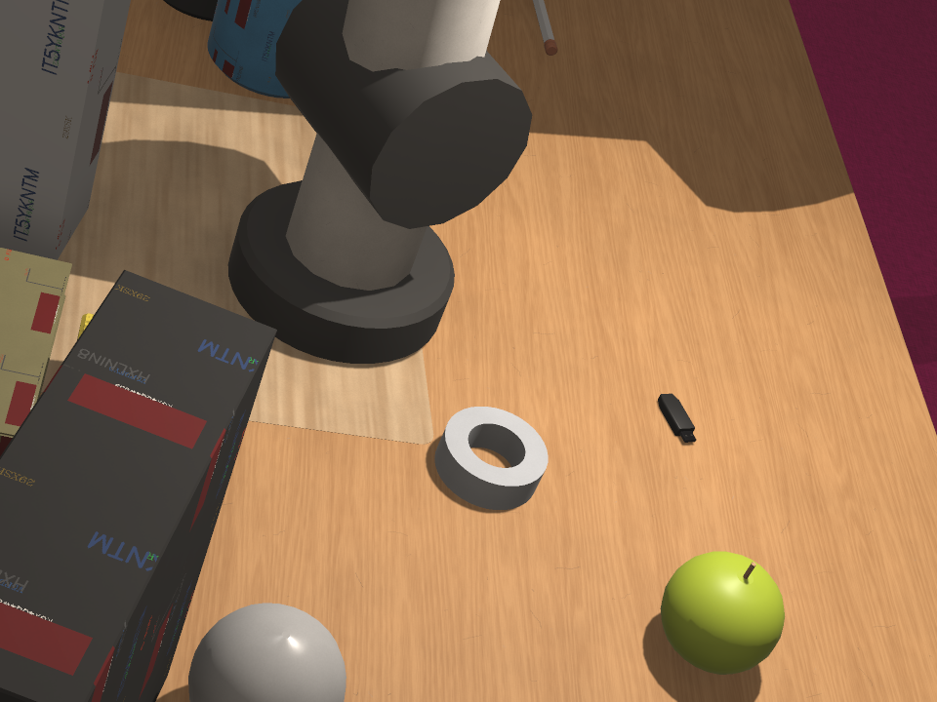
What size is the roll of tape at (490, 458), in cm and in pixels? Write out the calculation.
True size ~ 5.6 cm
Opposite edges: (443, 435), (539, 482)
Apparent size = sqrt((539 - 443)**2 + (482 - 435)**2) = 107 px
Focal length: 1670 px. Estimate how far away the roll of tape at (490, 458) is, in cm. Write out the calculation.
Distance = focal length * true size / apparent size = 1670 * 5.6 / 107 = 87.4 cm
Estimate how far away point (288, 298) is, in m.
0.90
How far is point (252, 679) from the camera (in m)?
0.68
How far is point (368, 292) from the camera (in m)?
0.92
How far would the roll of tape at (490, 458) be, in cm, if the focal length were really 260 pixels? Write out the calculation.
Distance = focal length * true size / apparent size = 260 * 5.6 / 107 = 13.6 cm
